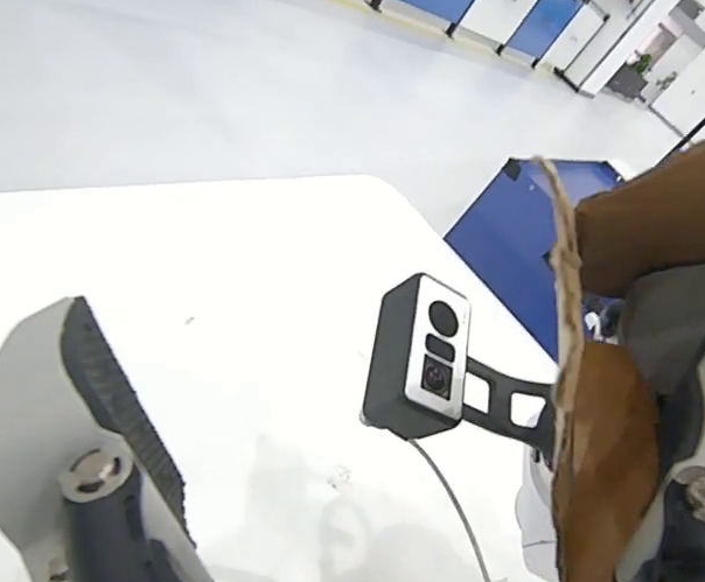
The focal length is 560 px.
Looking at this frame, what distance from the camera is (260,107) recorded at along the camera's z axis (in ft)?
7.57

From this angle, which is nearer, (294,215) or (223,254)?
(223,254)

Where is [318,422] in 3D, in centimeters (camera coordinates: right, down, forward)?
(-2.7, 10.4, 44.2)

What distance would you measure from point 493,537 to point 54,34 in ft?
6.72

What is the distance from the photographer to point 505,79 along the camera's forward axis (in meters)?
5.47

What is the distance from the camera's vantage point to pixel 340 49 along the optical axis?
3.36m

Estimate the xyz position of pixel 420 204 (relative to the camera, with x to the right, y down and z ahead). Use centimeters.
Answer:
(30.9, -38.7, 252.5)

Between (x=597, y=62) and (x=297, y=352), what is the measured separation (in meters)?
6.41

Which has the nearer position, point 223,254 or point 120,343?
point 120,343

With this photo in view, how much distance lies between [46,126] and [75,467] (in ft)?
5.68

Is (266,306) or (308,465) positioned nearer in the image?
(308,465)

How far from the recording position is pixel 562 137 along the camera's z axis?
192.53 inches

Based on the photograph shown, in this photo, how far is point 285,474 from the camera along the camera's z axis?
39.3cm

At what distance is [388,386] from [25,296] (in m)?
0.28

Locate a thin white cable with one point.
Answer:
[456, 505]

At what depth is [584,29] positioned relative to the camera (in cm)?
581.9

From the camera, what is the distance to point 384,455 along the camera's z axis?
454 millimetres

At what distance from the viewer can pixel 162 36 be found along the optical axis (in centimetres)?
226.2
